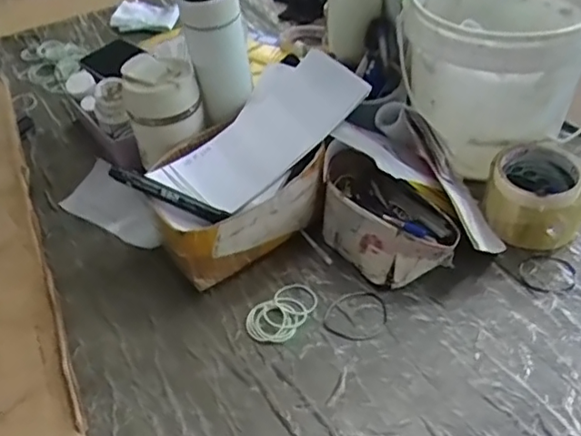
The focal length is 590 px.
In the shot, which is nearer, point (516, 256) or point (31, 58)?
point (516, 256)

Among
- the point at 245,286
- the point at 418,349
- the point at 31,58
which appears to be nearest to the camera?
the point at 418,349

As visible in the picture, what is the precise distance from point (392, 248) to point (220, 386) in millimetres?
210

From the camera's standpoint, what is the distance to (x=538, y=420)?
492 millimetres

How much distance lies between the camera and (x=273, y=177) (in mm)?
622

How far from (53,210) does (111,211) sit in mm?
75

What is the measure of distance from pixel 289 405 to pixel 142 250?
0.821 ft

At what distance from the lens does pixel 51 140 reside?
78.9 centimetres

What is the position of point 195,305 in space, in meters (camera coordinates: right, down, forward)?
(-0.096, 0.089, 0.597)

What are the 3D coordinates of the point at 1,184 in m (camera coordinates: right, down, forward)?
(-0.343, -0.040, 0.698)

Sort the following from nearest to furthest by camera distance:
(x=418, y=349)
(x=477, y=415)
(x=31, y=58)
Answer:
(x=477, y=415), (x=418, y=349), (x=31, y=58)

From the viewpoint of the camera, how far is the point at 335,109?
0.626 meters

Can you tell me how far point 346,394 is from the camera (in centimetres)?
52.3

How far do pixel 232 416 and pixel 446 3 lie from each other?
53.9 cm

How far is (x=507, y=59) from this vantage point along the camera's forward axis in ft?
1.952

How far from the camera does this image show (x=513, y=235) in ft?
2.067

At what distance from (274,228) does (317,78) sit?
7.05 inches

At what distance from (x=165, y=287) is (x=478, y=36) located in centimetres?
39.9

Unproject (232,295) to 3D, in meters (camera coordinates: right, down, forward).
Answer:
(-0.060, 0.080, 0.610)

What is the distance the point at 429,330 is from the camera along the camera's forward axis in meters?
0.564

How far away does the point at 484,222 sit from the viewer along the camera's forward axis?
0.639m

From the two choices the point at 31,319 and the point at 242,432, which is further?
the point at 31,319

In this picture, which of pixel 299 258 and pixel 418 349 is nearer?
pixel 418 349
